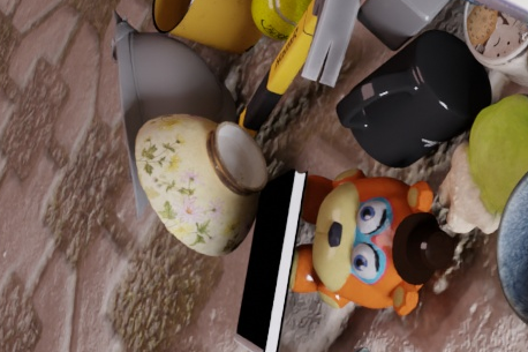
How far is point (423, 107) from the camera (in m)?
0.773
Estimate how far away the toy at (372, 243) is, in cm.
83.1
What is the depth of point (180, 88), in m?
1.056
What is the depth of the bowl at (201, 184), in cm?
96.6
